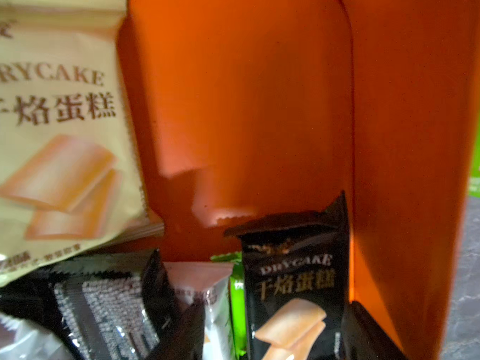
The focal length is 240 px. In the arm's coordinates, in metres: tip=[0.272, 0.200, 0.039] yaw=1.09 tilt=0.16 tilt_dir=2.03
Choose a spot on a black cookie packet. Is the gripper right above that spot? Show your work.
Black cookie packet: at (292, 287)
Going straight down, the gripper lands at: (272, 315)
Gap right in the picture ≈ 0.007 m
Gap up in the picture ≈ 0.012 m
Picture right, in the arm's axes = (cos(yaw), sin(yaw)) = (cos(1.09), sin(1.09)) = (0.462, 0.887)
Picture up, in the arm's axes = (-sin(yaw), cos(yaw)) = (-0.887, 0.462)
Move = gap right × picture right + gap up × picture up = 0.007 × (0.462, 0.887) + 0.012 × (-0.887, 0.462) = (-0.007, 0.012) m
New position = tip + move = (0.272, 0.200) + (-0.007, 0.012) = (0.265, 0.212) m
Distance to move = √((-0.007)² + 0.012²) = 0.014 m
Lined up (within 0.02 m)? 0.014 < 0.02, so yes
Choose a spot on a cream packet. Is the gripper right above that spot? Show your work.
Cream packet: at (35, 121)
Going straight down, the gripper lands at: (272, 315)
Gap right in the picture ≈ -0.068 m
Gap up in the picture ≈ 0.072 m
Picture right, in the arm's axes = (cos(yaw), sin(yaw)) = (cos(1.09), sin(1.09)) = (0.462, 0.887)
Picture up, in the arm's axes = (-sin(yaw), cos(yaw)) = (-0.887, 0.462)
Move = gap right × picture right + gap up × picture up = -0.068 × (0.462, 0.887) + 0.072 × (-0.887, 0.462) = (-0.095, -0.027) m
New position = tip + move = (0.272, 0.200) + (-0.095, -0.027) = (0.177, 0.173) m
Distance to move = √((-0.095)² + (-0.027)²) = 0.099 m
Lined up (within 0.02 m)? 0.099 ≥ 0.02, so no
